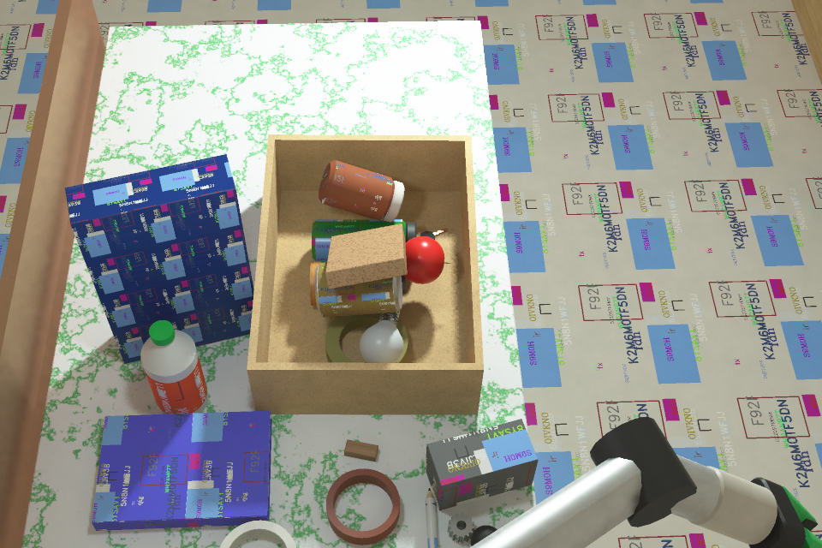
direct distance the gear located at (463, 523)–the block located at (361, 450):
0.16 m
the box located at (166, 252) distance from lens:
1.36 m
point (446, 223) farther than the block located at (361, 450) by:
0.23 m
